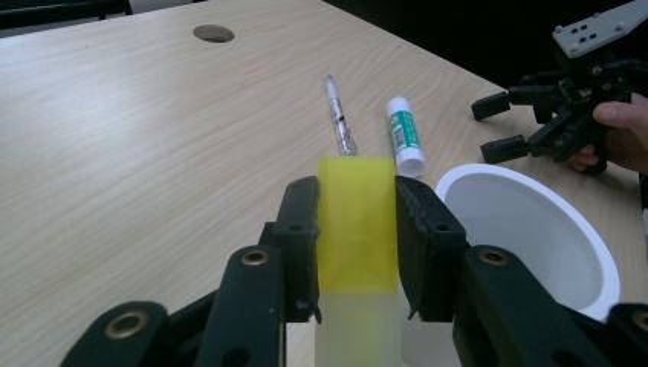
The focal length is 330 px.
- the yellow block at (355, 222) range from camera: 10 centimetres
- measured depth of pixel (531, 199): 18 centimetres
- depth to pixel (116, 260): 20 centimetres
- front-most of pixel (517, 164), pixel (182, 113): pixel (182, 113)
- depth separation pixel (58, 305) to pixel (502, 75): 46 centimetres
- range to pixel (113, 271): 20 centimetres
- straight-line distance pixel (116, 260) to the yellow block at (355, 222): 17 centimetres
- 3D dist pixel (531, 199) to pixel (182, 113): 28 centimetres
